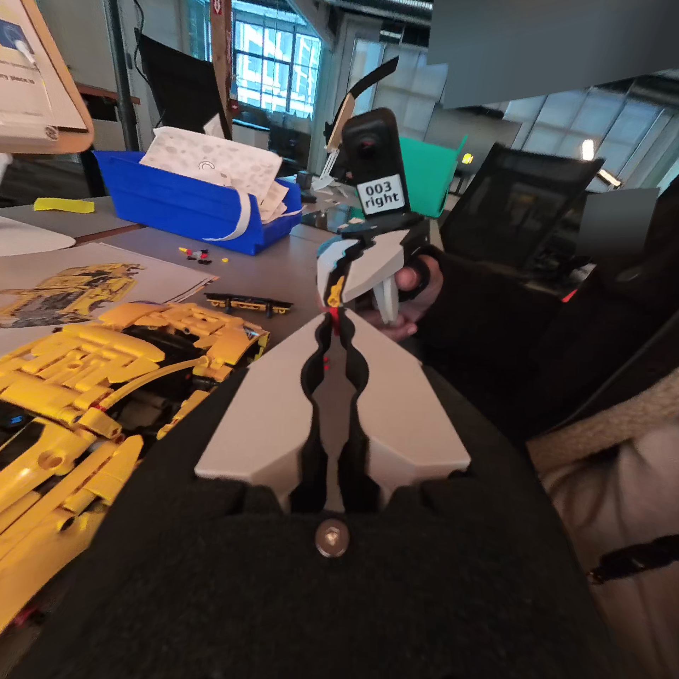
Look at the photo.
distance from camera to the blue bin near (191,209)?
The camera is 47.5 cm from the blue bin near (191,209).
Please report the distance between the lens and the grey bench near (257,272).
It's 45.7 cm away.
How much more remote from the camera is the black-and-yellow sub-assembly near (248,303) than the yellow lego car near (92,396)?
Around 19.6 cm deeper.
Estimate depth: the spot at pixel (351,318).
I'd say 12.4 cm.
